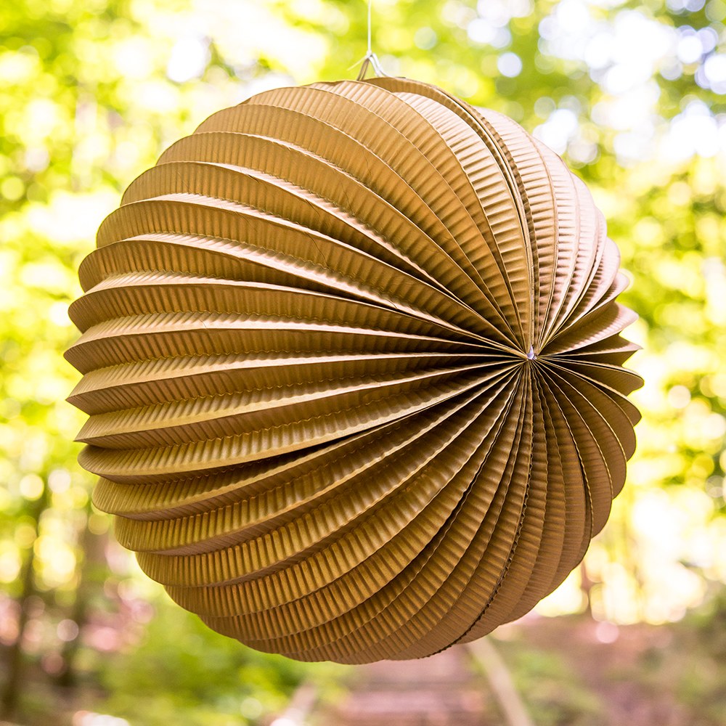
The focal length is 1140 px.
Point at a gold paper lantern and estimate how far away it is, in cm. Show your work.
Position in the image: (354, 370)
Endpoints: (337, 83), (372, 658)
Span in the image = √((372 - 337)² + (658 - 83)²) = 576 px
Real span ≈ 23.0 cm
Depth = focal length × real span / span in the image = 1140 × 23.0 / 576 = 45.5 cm
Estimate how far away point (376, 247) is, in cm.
44.6
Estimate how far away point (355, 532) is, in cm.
45.1
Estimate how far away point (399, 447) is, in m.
0.434
